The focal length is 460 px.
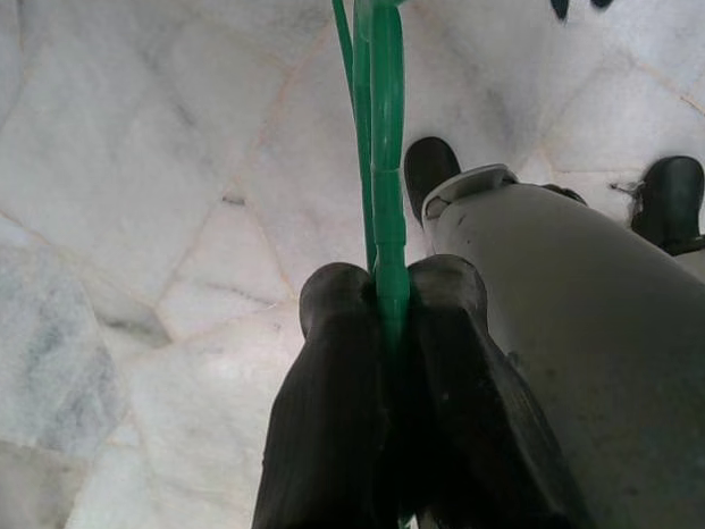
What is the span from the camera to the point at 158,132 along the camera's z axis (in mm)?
605

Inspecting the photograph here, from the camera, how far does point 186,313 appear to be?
2.163ft

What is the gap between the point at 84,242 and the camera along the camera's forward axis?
65.4 centimetres

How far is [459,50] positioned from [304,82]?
0.629 feet

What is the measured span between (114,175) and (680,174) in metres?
0.730

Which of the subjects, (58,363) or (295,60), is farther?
(58,363)

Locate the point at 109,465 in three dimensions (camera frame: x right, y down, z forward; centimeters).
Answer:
(-39.8, 33.0, 73.7)

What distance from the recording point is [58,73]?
60.3 cm

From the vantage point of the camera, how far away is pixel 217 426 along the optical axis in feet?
2.288

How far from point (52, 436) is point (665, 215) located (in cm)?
95.4

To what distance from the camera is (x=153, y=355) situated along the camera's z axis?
26.89 inches

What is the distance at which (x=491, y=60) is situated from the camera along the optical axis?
54.8cm

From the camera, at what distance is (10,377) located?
0.717 m

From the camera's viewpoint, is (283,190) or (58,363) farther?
(58,363)

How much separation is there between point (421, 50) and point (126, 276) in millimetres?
508

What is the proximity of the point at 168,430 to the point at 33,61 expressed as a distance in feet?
1.843

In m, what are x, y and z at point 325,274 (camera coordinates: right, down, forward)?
(-0.005, 0.002, 0.086)

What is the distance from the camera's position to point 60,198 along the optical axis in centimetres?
64.4

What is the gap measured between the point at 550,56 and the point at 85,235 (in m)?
0.663

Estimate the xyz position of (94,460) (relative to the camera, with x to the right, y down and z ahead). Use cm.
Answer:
(-42.3, 32.1, 73.8)

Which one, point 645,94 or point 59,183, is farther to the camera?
point 59,183
